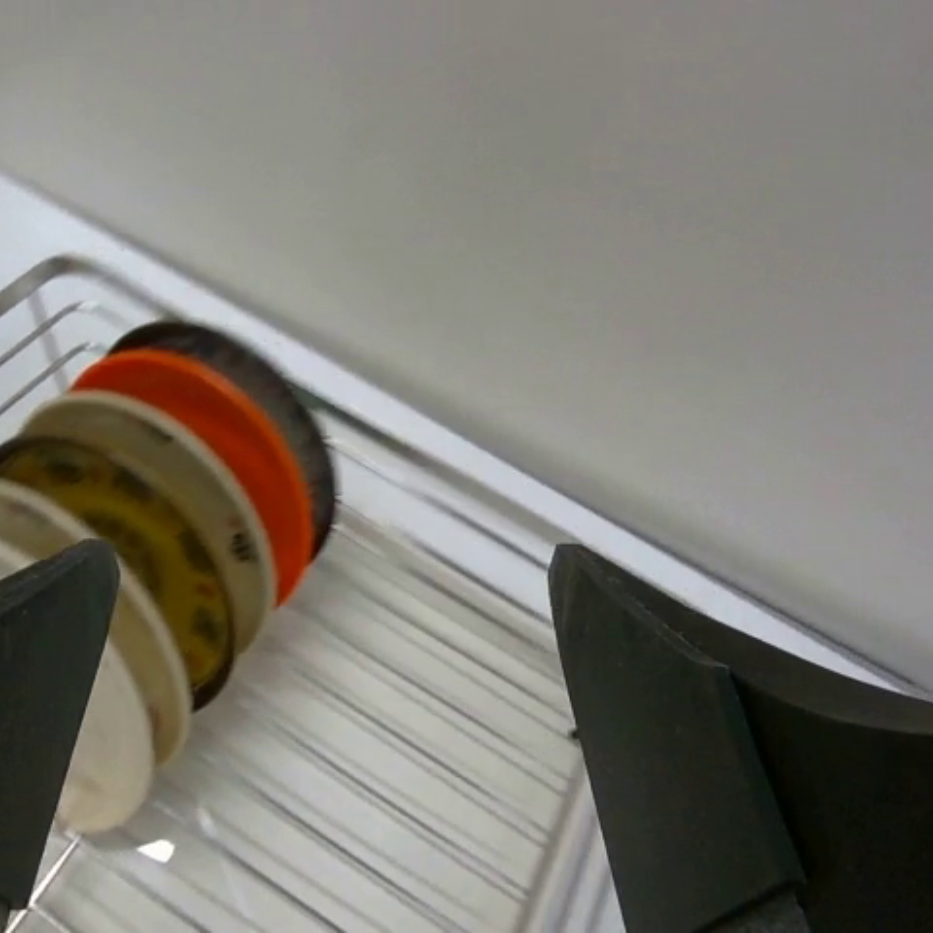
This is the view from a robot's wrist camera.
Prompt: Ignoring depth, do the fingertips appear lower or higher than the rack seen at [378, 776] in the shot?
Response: higher

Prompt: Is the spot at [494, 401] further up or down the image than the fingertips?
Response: up

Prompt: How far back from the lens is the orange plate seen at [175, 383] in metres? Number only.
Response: 0.345

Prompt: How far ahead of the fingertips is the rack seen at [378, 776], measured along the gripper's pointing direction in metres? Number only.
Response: 0.050

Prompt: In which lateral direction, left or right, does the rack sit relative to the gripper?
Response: right

